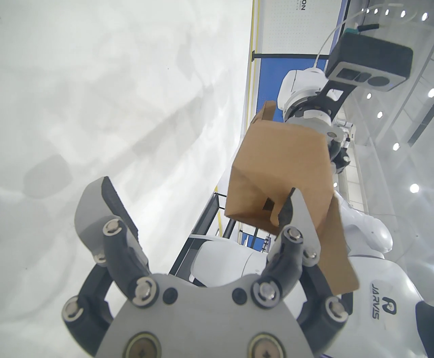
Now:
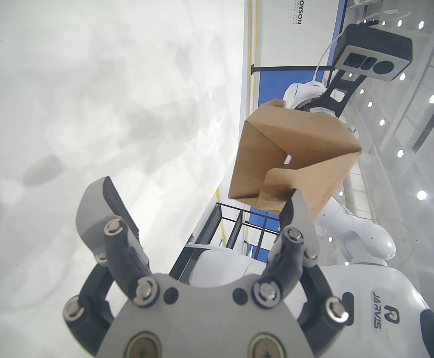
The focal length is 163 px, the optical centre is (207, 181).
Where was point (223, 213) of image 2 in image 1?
[220, 203]
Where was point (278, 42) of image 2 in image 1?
[279, 28]
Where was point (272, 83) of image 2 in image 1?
[272, 70]
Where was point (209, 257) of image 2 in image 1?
[209, 248]
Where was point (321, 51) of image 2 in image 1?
[323, 39]
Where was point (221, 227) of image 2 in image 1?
[218, 217]
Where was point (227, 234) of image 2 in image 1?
[223, 223]
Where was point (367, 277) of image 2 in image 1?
[366, 269]
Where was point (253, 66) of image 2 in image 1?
[253, 52]
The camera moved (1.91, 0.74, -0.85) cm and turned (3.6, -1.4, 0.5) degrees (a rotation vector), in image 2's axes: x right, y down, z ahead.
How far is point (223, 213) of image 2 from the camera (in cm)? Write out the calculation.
Match in image 1: (220, 203)
Lens distortion: small
Corrected for the turn = (220, 203) rotated by (-3.6, 1.4, -0.5) degrees = (224, 213)
Parallax in x = 224 − 223 = 1 px, too small to triangulate
Depth ≈ 271.0 cm
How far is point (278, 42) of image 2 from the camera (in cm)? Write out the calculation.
Match in image 1: (279, 28)
Lens distortion: too large to triangulate
Depth ≈ 222.2 cm
